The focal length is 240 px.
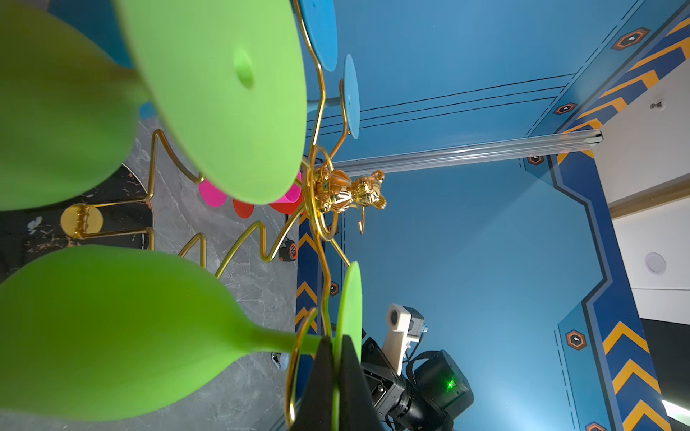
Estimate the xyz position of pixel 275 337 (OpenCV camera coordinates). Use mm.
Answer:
(-29, 57, 117)

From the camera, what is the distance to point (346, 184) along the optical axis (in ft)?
0.583

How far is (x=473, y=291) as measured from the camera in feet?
2.400

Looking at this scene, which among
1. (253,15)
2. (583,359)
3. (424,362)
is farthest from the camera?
(583,359)

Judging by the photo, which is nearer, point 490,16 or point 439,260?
point 490,16

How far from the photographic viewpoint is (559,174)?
74.8 centimetres

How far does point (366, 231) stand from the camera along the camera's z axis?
86.6 centimetres

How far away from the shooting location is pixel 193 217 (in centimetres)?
42.2

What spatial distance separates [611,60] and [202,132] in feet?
2.617

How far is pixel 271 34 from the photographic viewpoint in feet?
0.265

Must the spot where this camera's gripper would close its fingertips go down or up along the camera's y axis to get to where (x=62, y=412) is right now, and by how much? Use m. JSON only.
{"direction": "down", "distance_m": 0.028}

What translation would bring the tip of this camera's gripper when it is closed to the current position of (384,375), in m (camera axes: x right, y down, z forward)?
(0.063, 0.148, 0.219)

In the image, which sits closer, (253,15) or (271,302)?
(253,15)

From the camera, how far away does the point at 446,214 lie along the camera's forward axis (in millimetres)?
806

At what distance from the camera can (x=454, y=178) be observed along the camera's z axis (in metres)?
0.828

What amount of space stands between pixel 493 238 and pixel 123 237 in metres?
0.878

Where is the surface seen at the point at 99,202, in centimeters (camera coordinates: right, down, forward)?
(-26.7, -0.9, 27.2)

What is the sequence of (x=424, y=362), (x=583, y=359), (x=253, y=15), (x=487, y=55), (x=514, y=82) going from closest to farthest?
(x=253, y=15) < (x=424, y=362) < (x=487, y=55) < (x=514, y=82) < (x=583, y=359)

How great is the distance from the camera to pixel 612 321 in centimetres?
63.3

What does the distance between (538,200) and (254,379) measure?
0.924 m

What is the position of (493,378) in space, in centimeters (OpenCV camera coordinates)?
(43.6, 43.3, 66.7)

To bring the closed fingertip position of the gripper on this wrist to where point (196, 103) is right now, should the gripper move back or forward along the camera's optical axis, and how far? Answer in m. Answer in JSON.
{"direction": "back", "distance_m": 0.042}

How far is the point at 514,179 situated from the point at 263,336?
0.912m

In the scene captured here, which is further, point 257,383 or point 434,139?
point 434,139

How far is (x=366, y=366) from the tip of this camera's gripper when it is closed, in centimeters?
26.7

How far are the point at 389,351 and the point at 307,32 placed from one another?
390 millimetres

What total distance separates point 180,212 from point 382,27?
464 mm
